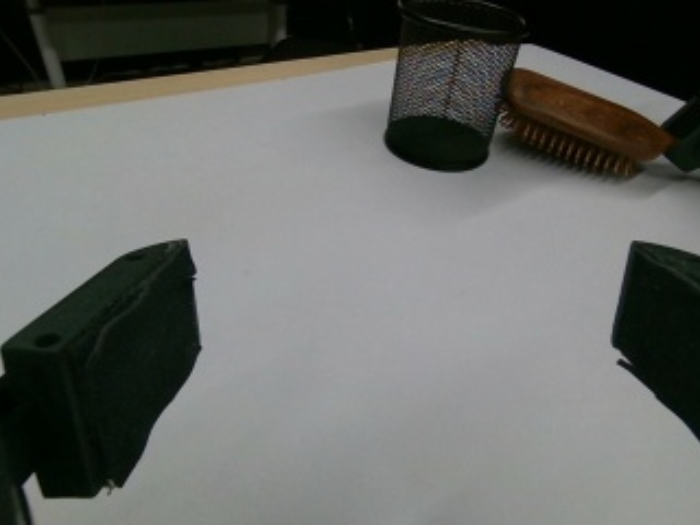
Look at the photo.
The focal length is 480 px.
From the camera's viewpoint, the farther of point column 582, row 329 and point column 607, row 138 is point column 607, row 138.
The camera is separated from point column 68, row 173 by 301 mm.
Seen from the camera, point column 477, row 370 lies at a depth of 211 mm.
